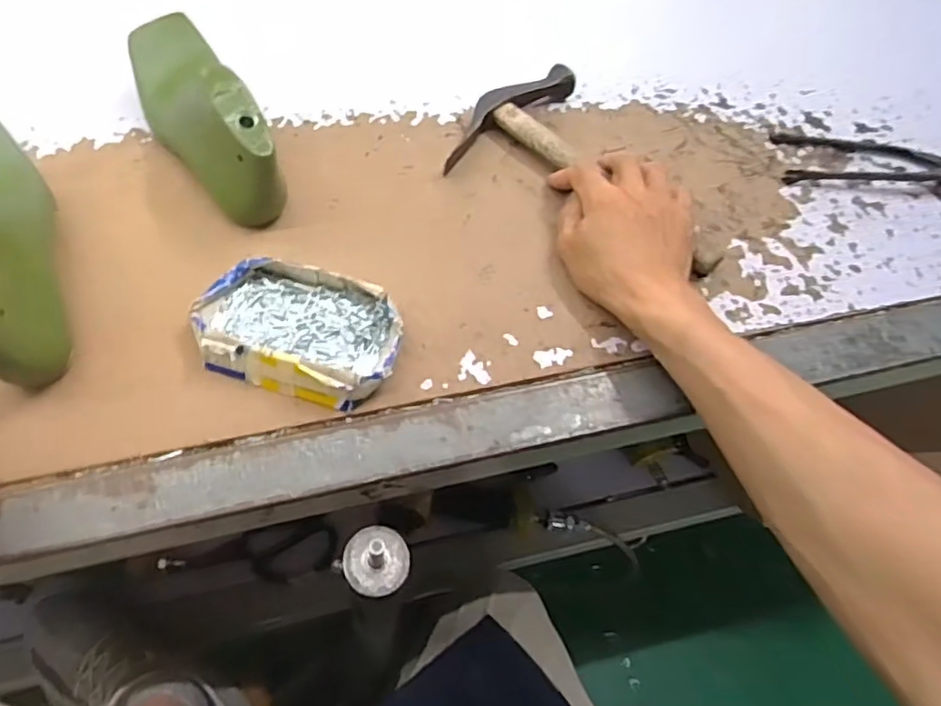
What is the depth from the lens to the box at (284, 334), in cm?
40.1
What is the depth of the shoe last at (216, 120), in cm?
48.5
